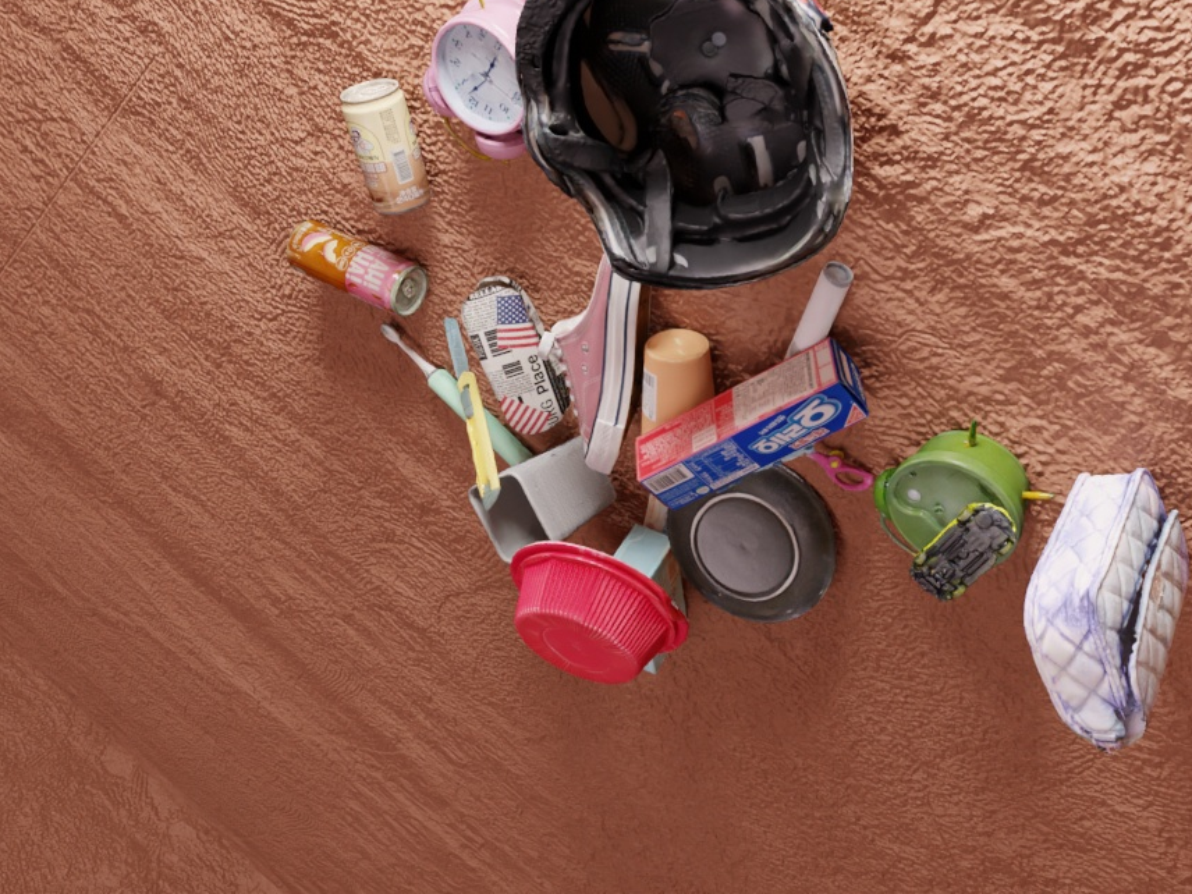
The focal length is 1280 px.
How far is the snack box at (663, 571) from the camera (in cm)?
135.1
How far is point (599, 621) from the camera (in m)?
1.240
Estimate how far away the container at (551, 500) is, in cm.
132.2
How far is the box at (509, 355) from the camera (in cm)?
126.1
